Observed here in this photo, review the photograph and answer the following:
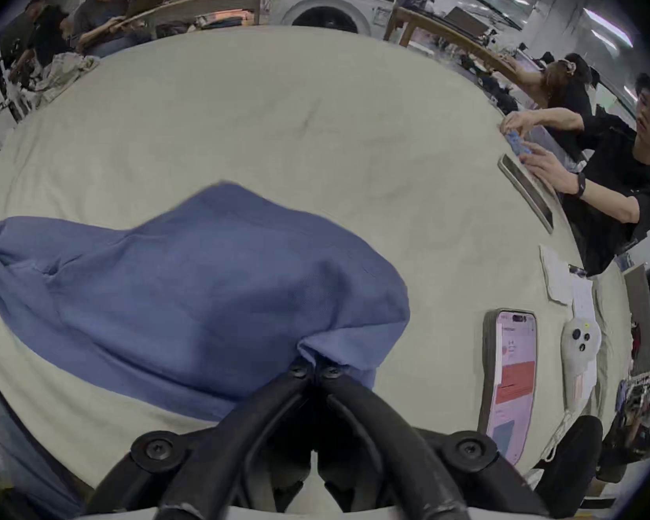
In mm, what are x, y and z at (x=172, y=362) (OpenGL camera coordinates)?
(-89, -61, -102)

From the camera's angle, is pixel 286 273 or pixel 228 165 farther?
pixel 228 165

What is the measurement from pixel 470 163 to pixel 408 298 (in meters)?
0.228

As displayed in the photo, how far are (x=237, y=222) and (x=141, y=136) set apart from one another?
0.188m

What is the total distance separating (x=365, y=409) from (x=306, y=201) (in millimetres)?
143

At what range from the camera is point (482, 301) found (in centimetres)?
16.5

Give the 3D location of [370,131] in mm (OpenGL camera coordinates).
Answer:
(52, 142, -220)

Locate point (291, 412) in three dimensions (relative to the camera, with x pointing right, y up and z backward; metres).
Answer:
(-0.011, -0.054, -0.067)

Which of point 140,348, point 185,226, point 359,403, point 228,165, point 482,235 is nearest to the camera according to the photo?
point 359,403

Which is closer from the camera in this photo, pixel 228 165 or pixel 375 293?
pixel 375 293

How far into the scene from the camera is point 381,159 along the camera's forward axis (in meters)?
0.203

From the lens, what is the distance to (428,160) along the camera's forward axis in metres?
0.221

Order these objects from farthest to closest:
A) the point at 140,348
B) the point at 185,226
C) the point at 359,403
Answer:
the point at 185,226
the point at 140,348
the point at 359,403

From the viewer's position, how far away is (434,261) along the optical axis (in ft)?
0.554

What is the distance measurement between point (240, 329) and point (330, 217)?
0.329 feet

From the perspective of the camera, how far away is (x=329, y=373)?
3.46 inches

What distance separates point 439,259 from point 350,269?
85 millimetres

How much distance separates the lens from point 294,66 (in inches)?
10.84

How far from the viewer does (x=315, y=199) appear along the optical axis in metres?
0.169

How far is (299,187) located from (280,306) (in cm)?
9.6

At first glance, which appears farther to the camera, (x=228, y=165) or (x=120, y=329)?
(x=228, y=165)

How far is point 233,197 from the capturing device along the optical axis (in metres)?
0.153

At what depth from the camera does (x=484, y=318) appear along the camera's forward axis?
0.523 ft
